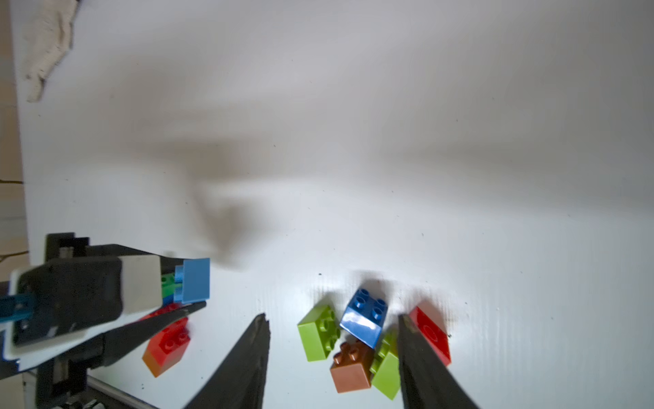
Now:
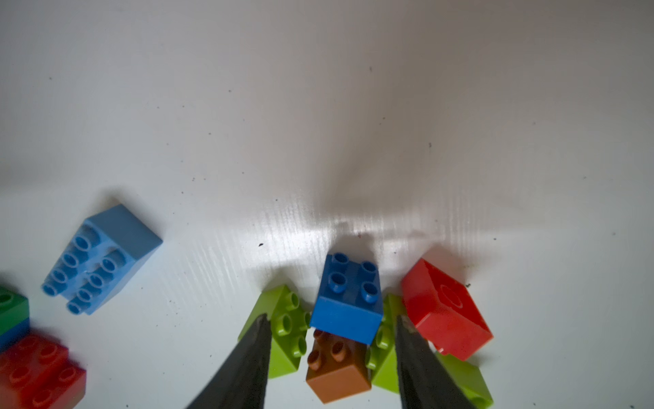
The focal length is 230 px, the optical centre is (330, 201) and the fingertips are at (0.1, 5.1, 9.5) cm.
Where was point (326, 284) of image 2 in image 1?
[353, 302]
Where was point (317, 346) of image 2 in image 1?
[341, 351]
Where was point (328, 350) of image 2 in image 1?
[347, 353]
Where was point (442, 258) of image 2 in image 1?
[430, 309]
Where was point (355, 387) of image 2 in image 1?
[360, 383]
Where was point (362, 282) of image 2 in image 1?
[374, 307]
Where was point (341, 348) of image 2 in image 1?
[355, 352]
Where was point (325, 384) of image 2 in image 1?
[341, 375]
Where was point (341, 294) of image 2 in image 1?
[361, 310]
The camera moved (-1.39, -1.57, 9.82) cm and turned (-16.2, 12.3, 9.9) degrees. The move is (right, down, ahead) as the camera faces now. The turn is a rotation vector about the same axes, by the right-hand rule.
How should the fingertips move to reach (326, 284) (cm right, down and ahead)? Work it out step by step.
Match in image 1: (353, 302)
Lens distortion: small, but non-square pixels can throw off triangulation
Depth ~ 11.3 cm
Right of the camera ~ -0.2 cm
Down from the camera ~ 3.8 cm
Offset = (right, down, depth) - fingertips = (-0.2, 3.8, 11.3) - (0.1, 5.1, 9.5) = (-0.3, -1.3, 1.8) cm
Is that point where the fingertips would close? no
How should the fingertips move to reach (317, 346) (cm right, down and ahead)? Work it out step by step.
Match in image 1: (341, 351)
Lens distortion: small
Without the rotation = (341, 351) rotated by (16.2, -12.3, -9.9) degrees = (310, 272)
Shift in y = 272 - 346 = -74 px
Pixels from centre = 272 - 201 = 71 px
Depth = (focal length * move down - pixels from centre * move ahead) / shift = (230 * (-1.57) - 71 * 9.82) / (-74) = (-361.1 - 697.22) / (-74) = -1058.32 / (-74) = 14.3 cm
Right of the camera ~ -0.8 cm
Down from the camera ~ 8.5 cm
Offset = (right, down, depth) - fingertips = (-0.8, 8.5, 14.3) - (0.1, 5.1, 9.5) = (-0.9, 3.4, 4.8) cm
Is that point where the fingertips would close? no
